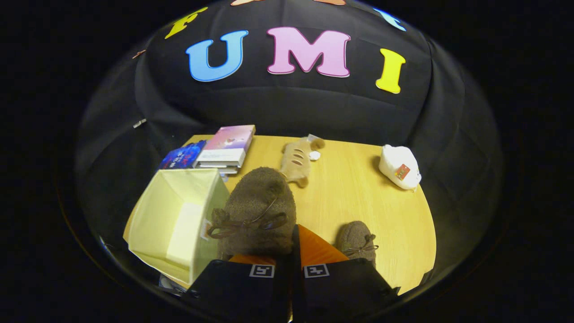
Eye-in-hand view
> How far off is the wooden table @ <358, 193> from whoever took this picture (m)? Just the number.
0.436
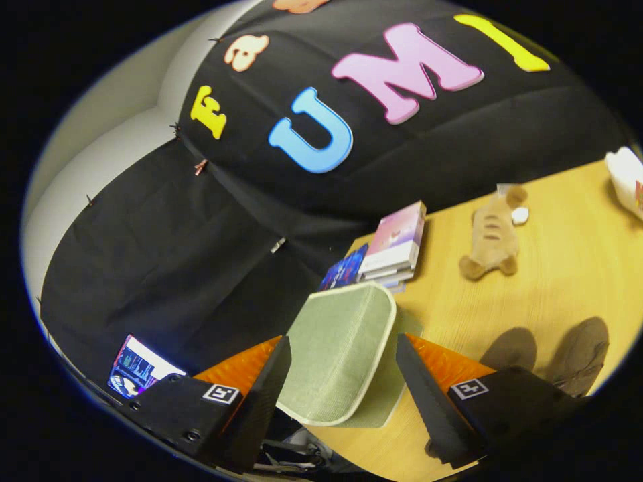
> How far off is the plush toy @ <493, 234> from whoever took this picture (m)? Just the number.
0.325
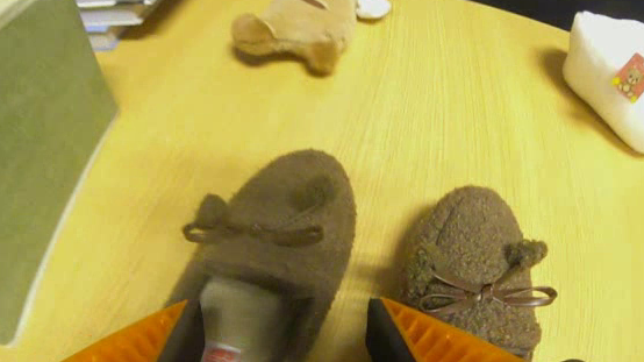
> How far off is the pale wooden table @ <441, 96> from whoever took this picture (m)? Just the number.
0.373
